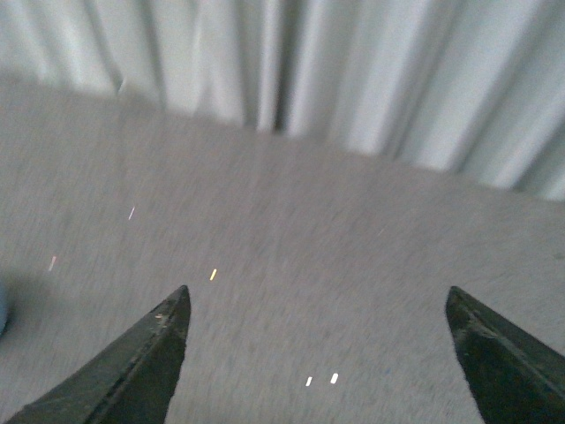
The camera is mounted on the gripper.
- Estimate the true distance between the surface at [459, 229] and the surface at [94, 213]. Use centimeters.
- The Euclidean distance from the surface at [459, 229] to the surface at [94, 213] measures 49.7 centimeters.
- Estimate the true distance between the surface at [294, 153] and the surface at [132, 43]. Use centimeters.
- The Euclidean distance from the surface at [294, 153] to the surface at [132, 43] measures 32.6 centimeters.
- Estimate the true distance between the surface at [235, 201] and the surface at [222, 323]. Use centimeters.
- The Euclidean distance from the surface at [235, 201] to the surface at [222, 323] measures 18.7 centimeters.
- Tell me the distance from the camera to the surface at [550, 402]. Use centimeters.
- The distance from the camera to the surface at [550, 402] is 6.6 centimeters.
